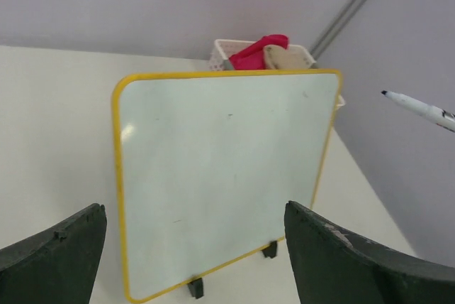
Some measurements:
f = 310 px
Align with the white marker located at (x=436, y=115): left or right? Going by the photo, right.
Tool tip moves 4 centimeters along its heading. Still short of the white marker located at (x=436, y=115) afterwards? Yes.
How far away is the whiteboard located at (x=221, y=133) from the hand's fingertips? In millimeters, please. I'd put it at 216 millimeters.
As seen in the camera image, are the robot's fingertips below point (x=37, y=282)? No.
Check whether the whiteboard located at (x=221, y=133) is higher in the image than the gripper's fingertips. Yes.
